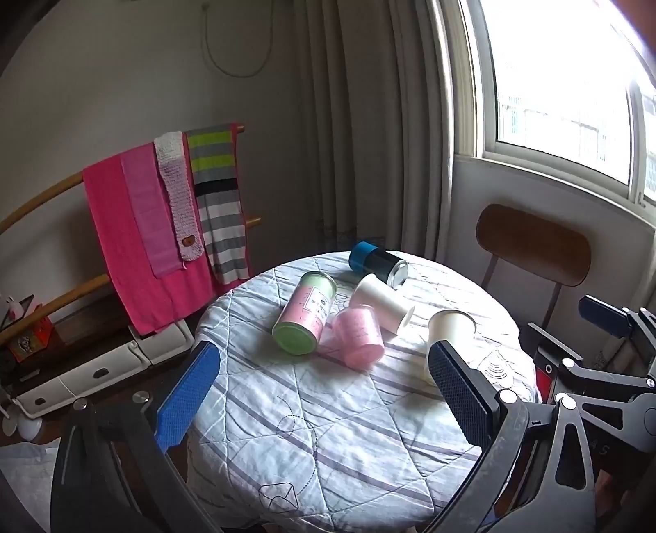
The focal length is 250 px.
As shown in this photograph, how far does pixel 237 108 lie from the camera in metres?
1.157

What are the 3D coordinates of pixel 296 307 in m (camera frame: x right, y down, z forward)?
(-0.038, 0.053, 0.354)

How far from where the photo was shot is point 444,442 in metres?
0.211

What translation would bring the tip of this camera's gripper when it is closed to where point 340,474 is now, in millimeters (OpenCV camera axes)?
(18, 176, 69)

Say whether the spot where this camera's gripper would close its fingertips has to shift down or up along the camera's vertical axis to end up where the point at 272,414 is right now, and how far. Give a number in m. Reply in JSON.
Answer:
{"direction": "down", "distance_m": 0.142}

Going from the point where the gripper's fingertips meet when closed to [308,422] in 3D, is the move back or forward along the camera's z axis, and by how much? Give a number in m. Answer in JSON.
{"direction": "forward", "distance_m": 0.131}

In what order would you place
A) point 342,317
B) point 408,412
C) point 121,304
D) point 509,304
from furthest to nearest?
point 121,304 > point 509,304 > point 342,317 > point 408,412

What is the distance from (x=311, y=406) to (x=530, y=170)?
0.943 meters

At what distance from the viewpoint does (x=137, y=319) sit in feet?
2.966

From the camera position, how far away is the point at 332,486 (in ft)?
0.615

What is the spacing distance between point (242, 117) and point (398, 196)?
0.969 meters

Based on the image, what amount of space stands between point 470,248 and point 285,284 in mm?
779

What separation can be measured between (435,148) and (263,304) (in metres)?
0.777

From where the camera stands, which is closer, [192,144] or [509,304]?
[509,304]

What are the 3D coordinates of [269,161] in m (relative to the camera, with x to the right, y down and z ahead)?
(-0.314, -0.635, 1.364)

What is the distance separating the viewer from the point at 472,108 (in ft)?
2.218

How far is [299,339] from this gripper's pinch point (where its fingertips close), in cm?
21.9

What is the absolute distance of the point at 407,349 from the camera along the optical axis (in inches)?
13.61

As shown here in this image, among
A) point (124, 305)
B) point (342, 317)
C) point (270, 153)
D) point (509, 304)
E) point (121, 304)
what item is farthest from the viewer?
point (270, 153)

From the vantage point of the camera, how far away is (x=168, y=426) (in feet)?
0.200

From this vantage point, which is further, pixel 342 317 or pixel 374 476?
pixel 342 317

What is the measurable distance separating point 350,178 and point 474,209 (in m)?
0.630

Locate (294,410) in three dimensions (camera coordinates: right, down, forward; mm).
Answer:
(-35, 172, 276)

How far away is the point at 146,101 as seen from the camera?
846 millimetres

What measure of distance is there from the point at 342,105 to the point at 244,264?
2.996 feet

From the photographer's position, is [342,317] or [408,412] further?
[342,317]

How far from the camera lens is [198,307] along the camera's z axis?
3.637ft
